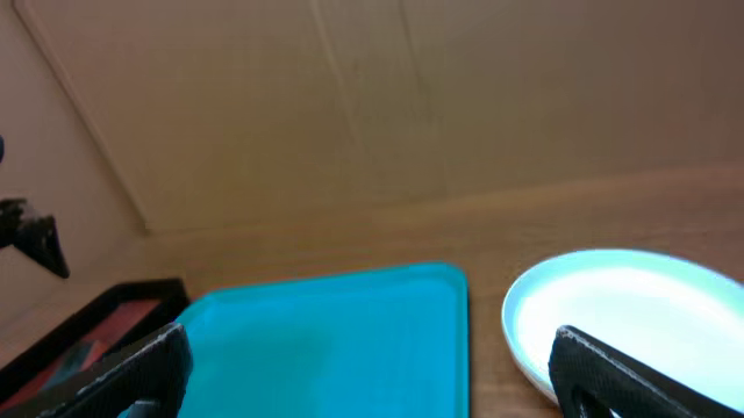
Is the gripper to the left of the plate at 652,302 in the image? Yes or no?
Yes.

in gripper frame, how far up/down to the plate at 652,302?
Down: 13.9 centimeters.

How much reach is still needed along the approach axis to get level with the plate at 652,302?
Roughly 19.1 centimeters.

